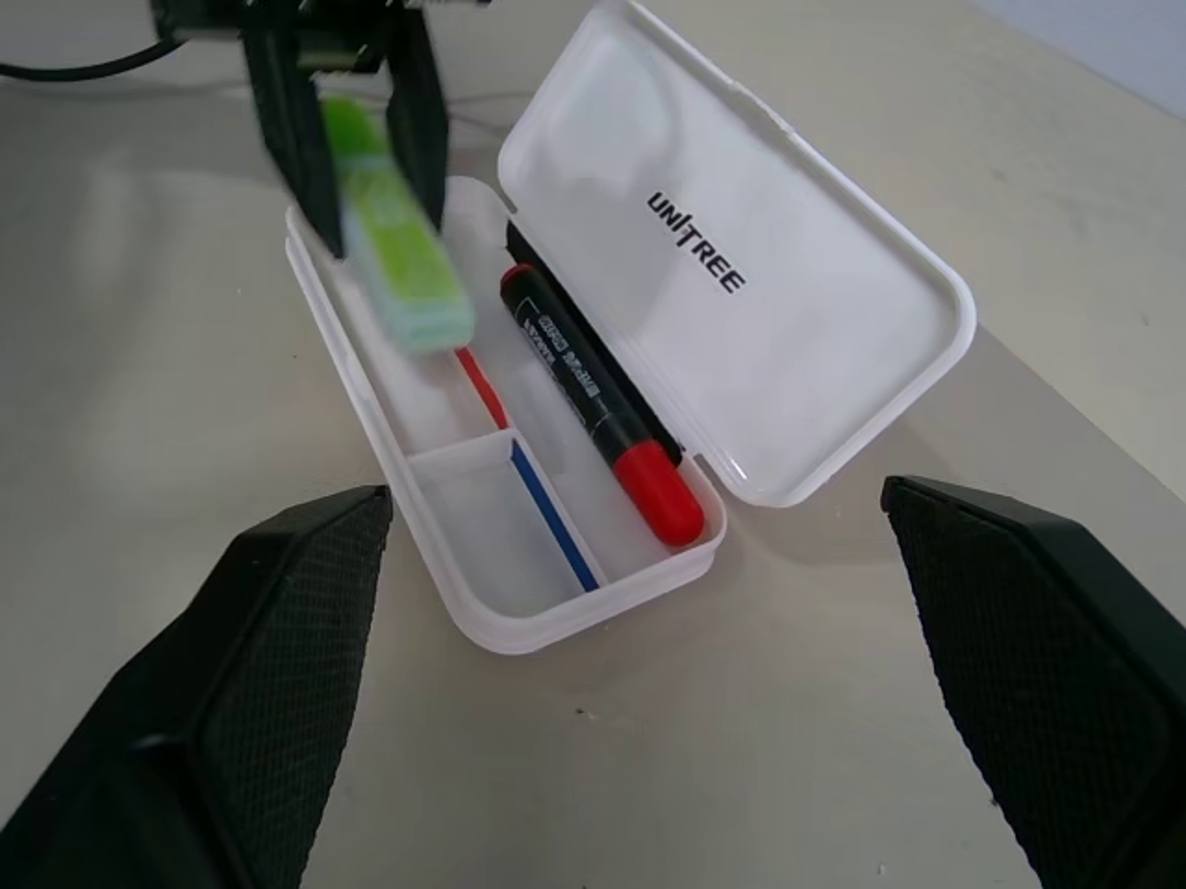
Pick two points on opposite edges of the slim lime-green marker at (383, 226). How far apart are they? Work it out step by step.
True span ~ 2.6 cm
Edges: (344, 246), (421, 208)
Apparent span = sqrt((421 - 344)**2 + (246 - 208)**2) = 86 px
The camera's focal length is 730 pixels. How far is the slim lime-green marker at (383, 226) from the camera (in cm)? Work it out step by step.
Distance = focal length * true span / apparent span = 730 * 2.6 / 86 = 22.1 cm
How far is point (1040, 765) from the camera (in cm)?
6.8
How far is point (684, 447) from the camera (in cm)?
24.5
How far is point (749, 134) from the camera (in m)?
0.236
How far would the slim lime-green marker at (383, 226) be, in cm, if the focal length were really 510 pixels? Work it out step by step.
Distance = focal length * true span / apparent span = 510 * 2.6 / 86 = 15.4 cm
